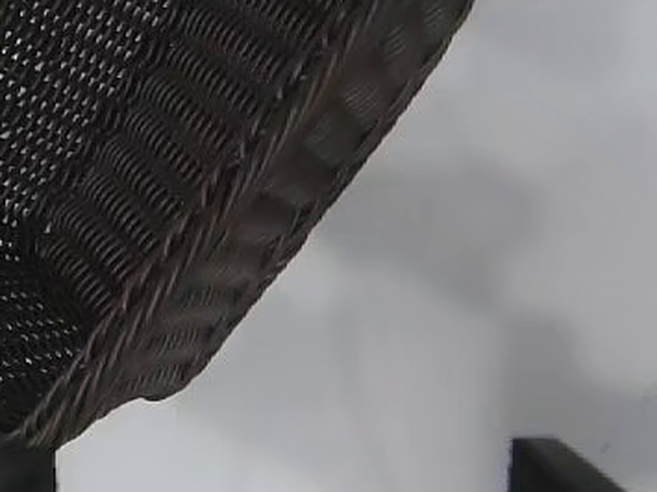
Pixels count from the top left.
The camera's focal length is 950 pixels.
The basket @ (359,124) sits 338 mm from the camera.
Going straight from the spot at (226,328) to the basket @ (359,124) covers 97 mm.
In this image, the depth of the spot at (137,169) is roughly 423 mm.
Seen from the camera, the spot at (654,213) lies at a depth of 323 mm.
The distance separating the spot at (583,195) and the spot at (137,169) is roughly 195 mm.
